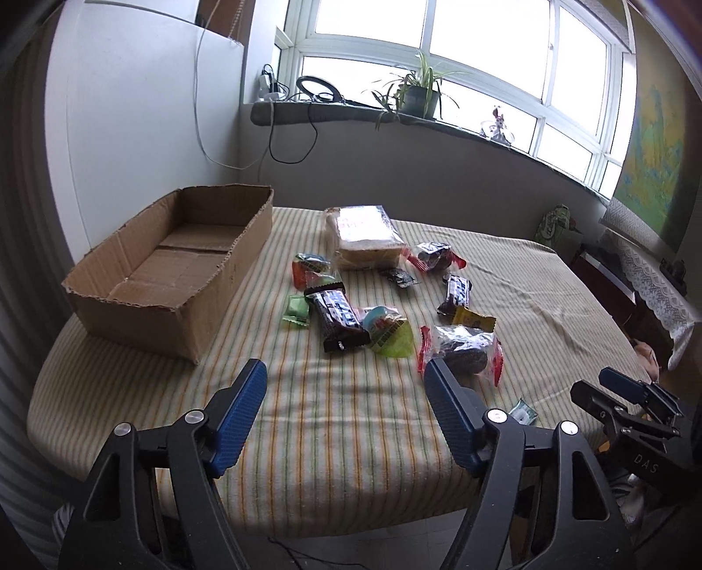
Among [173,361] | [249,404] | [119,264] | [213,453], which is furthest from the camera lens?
[119,264]

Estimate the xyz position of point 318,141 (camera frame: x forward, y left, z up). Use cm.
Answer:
(70.3, 8.0, 44.1)

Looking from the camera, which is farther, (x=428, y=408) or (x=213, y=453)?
(x=428, y=408)

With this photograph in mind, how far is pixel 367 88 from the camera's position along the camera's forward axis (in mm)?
1173

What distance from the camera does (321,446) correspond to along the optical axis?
0.16m

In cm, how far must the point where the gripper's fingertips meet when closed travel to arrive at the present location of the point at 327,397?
7.1

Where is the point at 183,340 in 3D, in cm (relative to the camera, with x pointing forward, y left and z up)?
(16.6, 11.6, -3.5)

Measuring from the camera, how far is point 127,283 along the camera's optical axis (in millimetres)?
242

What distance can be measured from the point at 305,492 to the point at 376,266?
0.25 m

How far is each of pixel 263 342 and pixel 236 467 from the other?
4.24 inches

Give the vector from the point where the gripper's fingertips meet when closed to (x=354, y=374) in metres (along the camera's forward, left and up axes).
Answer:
(0.073, -0.007, -0.030)

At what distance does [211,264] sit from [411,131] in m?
0.69

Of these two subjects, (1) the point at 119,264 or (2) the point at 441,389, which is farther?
(1) the point at 119,264

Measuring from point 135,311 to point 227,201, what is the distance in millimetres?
259

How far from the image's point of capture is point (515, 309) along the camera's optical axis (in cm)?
30.2

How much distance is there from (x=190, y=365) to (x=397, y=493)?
0.18 m

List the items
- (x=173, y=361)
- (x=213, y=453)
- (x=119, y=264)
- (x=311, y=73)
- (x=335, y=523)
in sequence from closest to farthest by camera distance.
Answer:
(x=213, y=453)
(x=335, y=523)
(x=173, y=361)
(x=119, y=264)
(x=311, y=73)

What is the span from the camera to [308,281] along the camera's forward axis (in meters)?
0.28

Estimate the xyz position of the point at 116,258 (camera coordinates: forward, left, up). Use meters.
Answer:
(0.230, 0.267, 0.039)

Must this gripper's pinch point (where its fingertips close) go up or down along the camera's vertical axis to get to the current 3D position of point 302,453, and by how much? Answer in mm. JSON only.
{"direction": "down", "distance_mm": 69}

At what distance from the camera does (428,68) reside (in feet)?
1.97

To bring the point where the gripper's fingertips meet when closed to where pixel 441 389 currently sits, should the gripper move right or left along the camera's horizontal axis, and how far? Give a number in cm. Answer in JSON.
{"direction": "right", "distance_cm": 3.5}

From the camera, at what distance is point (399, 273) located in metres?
0.31

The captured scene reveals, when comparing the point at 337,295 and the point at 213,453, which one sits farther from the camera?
the point at 337,295

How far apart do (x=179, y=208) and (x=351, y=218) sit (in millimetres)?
269

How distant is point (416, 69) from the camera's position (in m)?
1.08

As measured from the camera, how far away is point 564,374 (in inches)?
8.57
